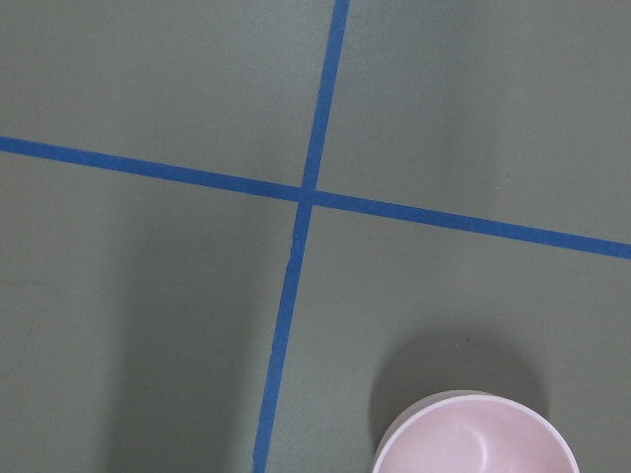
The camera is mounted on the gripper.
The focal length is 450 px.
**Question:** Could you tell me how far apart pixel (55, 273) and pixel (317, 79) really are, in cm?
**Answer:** roughly 22.2 centimeters

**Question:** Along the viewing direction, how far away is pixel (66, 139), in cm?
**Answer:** Estimated at 30.9 centimeters.

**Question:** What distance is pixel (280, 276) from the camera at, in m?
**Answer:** Pixel (280, 276) sits about 0.311 meters away.

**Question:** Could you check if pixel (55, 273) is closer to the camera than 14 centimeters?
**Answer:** Nope

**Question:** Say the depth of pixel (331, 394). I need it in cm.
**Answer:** Looks like 31.1 centimeters.

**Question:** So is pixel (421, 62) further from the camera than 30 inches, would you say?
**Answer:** Nope

